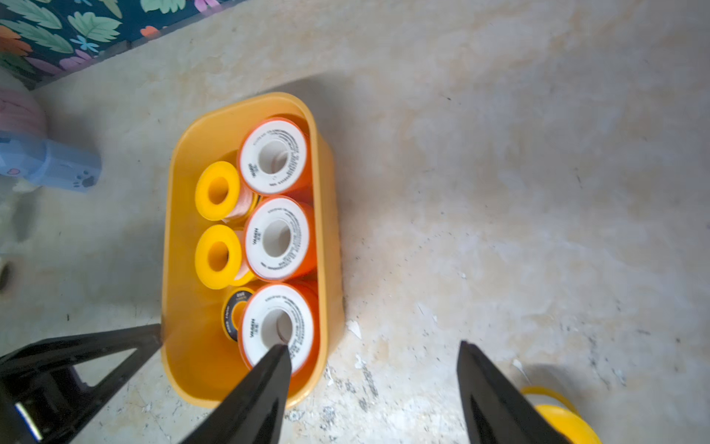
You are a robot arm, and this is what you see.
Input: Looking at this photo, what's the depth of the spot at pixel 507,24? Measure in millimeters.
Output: 239 millimeters
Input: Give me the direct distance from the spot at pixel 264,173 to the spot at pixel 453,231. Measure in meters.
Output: 0.182 meters
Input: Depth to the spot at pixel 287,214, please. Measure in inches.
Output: 8.7 inches
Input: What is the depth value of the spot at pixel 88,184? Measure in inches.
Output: 14.9 inches
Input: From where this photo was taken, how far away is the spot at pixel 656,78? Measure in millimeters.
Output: 200 millimeters
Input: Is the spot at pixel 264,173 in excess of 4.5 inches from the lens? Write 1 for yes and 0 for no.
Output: 1
